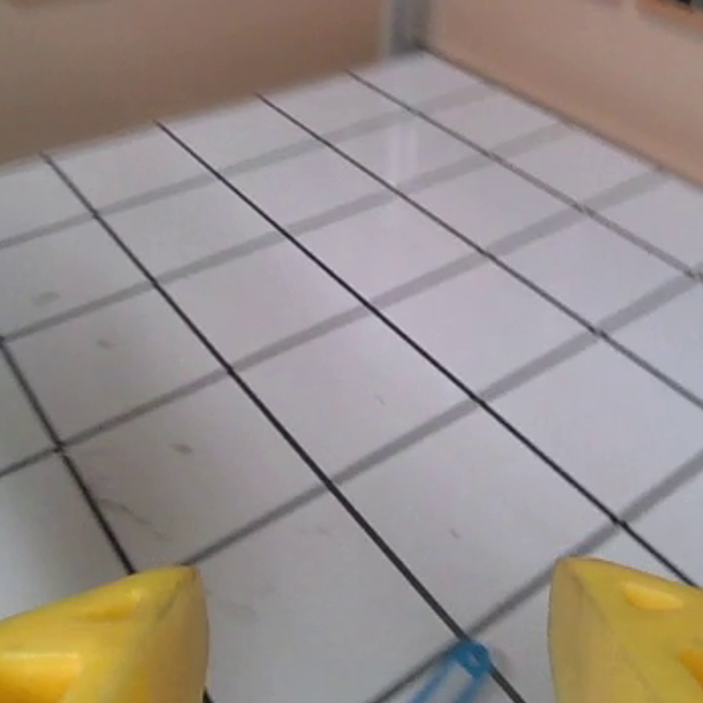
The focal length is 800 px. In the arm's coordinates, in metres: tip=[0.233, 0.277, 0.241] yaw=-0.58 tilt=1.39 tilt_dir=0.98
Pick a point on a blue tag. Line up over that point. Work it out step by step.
Blue tag: pixel (438, 697)
Spot straight below the gripper: below the image
Offset right in the image ≈ 0.033 m
Offset up in the image ≈ 0.107 m
Image right, in the arm's axes = (cos(yaw), sin(yaw)) = (cos(-0.58), sin(-0.58)) = (0.836, -0.548)
Image up, in the arm's axes = (-sin(yaw), cos(yaw)) = (0.548, 0.836)
Move = offset right × image right + offset up × image up = 0.033 × (0.836, -0.548) + 0.107 × (0.548, 0.836) = (0.086, 0.071) m
New position = tip + move = (0.233, 0.277) + (0.086, 0.071) = (0.319, 0.348) m
Distance to move = √(0.086² + 0.071²) = 0.112 m
Lined up before the move (within 0.02 m)? 0.112 ≥ 0.02, so no
